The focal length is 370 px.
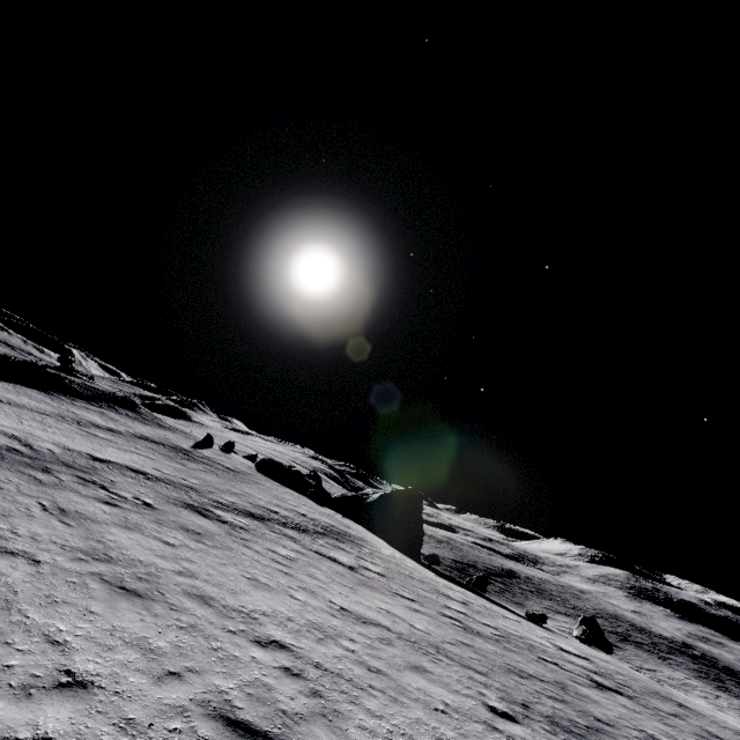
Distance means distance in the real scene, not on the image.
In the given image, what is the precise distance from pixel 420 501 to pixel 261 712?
3839 centimetres

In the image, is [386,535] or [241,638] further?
[386,535]

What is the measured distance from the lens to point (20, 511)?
9.43m

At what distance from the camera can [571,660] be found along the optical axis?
1564 cm

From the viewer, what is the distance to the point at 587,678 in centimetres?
1417

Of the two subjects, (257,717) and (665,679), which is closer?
(257,717)

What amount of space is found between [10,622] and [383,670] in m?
7.33

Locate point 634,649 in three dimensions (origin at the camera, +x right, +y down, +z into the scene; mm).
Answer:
(36462, 38536, 51062)

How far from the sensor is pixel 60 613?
628cm

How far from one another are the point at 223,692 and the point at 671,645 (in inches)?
3207

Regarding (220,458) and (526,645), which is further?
(220,458)

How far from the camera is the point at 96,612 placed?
21.9 feet

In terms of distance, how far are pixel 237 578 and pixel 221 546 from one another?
2605mm

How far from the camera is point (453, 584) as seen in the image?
24.7 metres

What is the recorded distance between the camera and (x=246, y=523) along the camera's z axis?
1759 centimetres

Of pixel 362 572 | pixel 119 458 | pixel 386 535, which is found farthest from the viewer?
pixel 386 535

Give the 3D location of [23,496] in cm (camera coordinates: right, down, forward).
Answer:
(-976, 357, 1043)

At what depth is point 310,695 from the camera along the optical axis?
6.76 metres

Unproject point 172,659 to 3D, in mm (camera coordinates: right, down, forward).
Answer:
(-3330, 4893, 6250)

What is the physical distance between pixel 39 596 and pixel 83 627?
1.13 meters

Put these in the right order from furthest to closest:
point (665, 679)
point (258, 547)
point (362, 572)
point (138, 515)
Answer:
point (665, 679), point (362, 572), point (258, 547), point (138, 515)

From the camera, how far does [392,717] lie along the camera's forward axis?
709 cm

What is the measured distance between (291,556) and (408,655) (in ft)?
21.3
